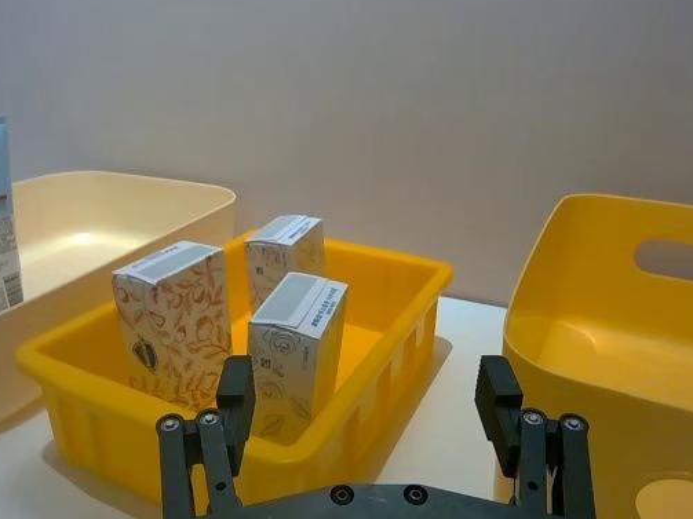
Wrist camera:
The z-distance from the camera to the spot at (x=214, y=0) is 0.512m.
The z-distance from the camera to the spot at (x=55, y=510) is 0.276m.
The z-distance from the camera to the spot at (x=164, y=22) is 0.540m.
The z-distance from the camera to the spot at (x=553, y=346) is 0.447m.
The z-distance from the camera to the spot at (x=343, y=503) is 0.118m.
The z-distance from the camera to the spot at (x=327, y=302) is 0.276m.
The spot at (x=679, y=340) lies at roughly 0.438m from the camera.
